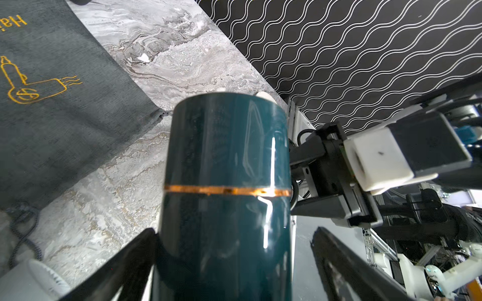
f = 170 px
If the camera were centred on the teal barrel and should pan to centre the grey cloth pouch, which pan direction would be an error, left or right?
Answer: right
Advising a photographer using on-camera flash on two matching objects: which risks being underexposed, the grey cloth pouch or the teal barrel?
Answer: the grey cloth pouch
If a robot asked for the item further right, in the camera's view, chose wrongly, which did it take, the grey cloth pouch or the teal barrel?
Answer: the grey cloth pouch
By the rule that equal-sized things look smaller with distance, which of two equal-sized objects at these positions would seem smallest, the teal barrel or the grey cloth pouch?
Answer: the grey cloth pouch
